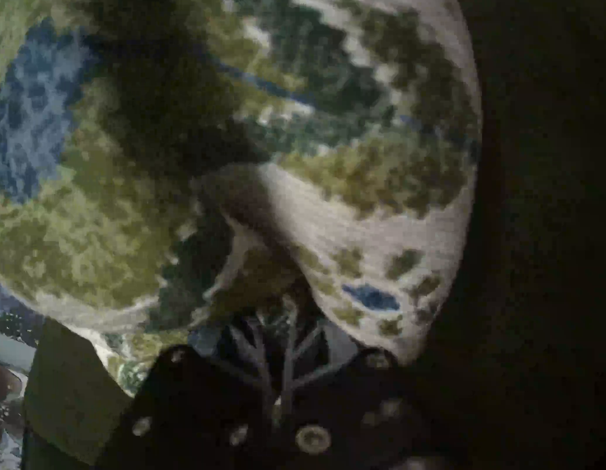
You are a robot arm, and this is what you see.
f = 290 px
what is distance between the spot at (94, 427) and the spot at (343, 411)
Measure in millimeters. Close to 648 mm.
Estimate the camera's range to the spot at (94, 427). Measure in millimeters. It's 446 mm away.
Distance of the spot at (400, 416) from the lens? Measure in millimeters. Depth: 60 mm.
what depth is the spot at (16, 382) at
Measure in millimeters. It's roughly 653 mm from the lens.
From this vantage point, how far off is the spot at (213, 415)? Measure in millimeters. 60 mm from the camera.
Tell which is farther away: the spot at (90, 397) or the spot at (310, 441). I think the spot at (90, 397).
